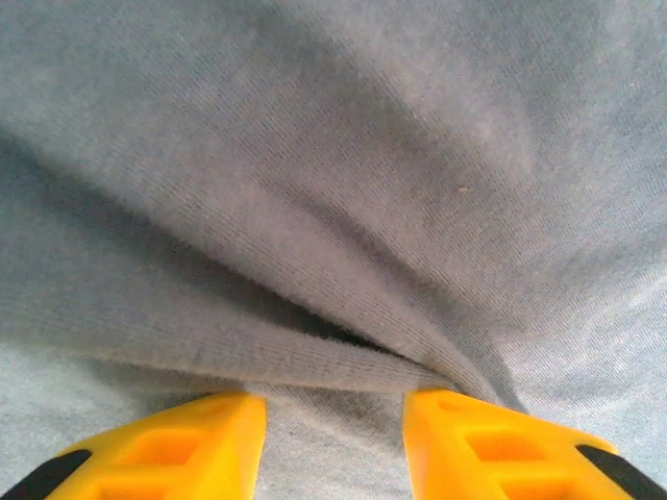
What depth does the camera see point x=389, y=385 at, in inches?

~3.3 in

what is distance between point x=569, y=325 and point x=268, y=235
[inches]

~3.0 in

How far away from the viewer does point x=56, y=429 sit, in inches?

~3.3 in

